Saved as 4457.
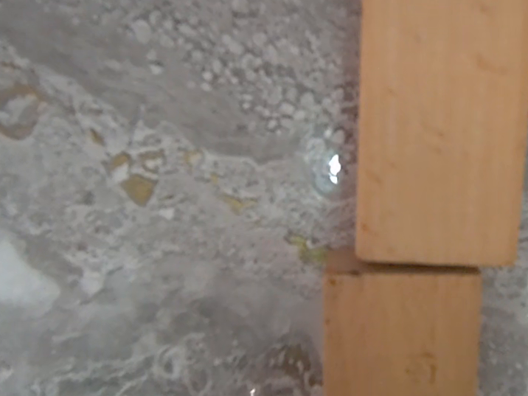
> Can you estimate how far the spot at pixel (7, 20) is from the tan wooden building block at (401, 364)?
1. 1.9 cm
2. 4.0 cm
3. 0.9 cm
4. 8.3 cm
4. 8.3 cm
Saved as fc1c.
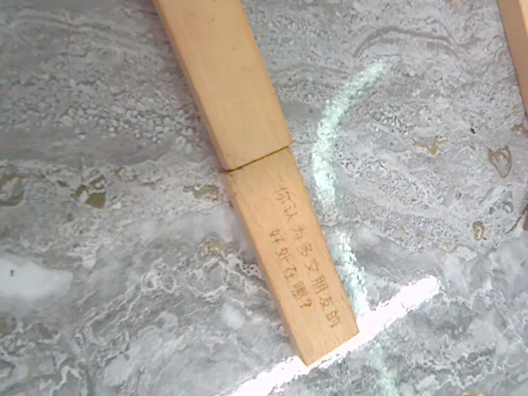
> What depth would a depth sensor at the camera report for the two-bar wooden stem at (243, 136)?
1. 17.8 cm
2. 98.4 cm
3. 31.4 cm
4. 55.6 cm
1. 17.8 cm
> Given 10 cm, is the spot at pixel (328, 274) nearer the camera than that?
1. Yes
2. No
2. No
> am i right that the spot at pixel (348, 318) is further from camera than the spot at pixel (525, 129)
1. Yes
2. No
2. No
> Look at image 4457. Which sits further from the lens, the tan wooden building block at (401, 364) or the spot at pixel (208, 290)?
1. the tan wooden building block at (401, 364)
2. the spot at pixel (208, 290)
2. the spot at pixel (208, 290)
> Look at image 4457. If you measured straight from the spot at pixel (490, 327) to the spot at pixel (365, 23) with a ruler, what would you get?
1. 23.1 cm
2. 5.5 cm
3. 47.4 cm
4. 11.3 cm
2. 5.5 cm
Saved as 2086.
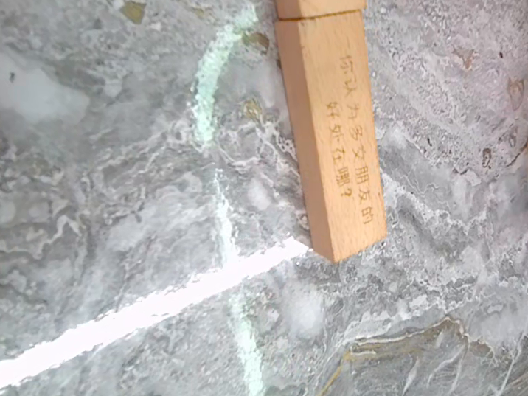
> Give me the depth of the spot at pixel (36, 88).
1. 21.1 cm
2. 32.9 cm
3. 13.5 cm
3. 13.5 cm
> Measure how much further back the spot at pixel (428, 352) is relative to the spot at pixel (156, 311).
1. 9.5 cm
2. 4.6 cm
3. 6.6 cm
3. 6.6 cm
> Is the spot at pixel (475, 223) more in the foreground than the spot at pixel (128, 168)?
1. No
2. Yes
1. No
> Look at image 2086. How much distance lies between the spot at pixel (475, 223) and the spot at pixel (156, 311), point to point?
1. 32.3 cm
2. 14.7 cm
2. 14.7 cm
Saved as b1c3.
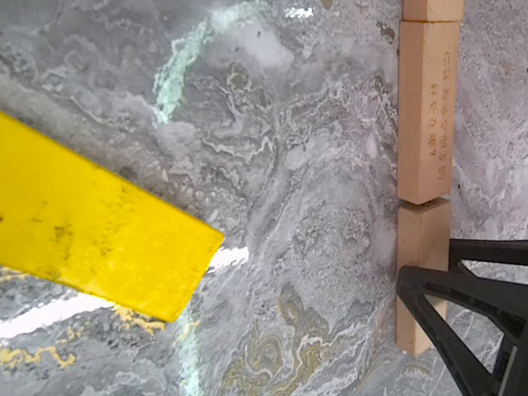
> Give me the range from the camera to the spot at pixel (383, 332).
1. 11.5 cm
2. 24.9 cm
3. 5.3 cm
2. 24.9 cm
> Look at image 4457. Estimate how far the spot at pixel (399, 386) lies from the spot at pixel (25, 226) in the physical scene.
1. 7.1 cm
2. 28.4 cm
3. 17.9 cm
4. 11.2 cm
1. 7.1 cm
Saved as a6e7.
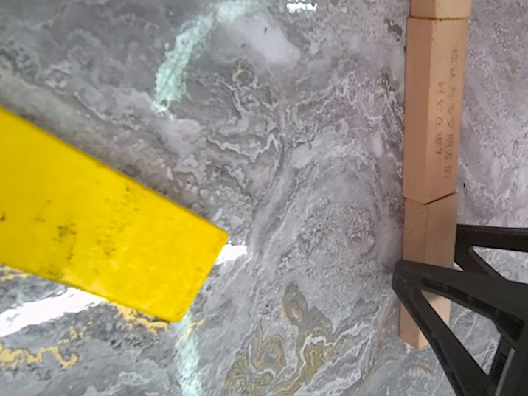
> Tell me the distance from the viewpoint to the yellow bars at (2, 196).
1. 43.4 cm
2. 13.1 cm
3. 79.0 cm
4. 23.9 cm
2. 13.1 cm
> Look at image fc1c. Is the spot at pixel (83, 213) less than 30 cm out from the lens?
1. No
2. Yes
2. Yes
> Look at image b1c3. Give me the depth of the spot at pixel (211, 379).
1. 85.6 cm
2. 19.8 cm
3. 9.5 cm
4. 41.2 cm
2. 19.8 cm
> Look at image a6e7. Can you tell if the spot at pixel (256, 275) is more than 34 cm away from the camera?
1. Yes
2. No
2. No
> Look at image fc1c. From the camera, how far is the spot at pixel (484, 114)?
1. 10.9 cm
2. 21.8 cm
2. 21.8 cm
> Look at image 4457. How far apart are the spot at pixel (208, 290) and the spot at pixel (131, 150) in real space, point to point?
2.7 cm.
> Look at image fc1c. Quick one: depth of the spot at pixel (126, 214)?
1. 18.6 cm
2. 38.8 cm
1. 18.6 cm
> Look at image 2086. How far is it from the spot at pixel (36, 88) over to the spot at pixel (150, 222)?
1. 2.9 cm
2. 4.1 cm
2. 4.1 cm
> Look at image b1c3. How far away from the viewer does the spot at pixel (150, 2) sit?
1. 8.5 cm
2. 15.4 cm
2. 15.4 cm
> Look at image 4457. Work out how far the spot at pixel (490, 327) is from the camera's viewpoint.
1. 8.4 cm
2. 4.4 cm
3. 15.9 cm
1. 8.4 cm
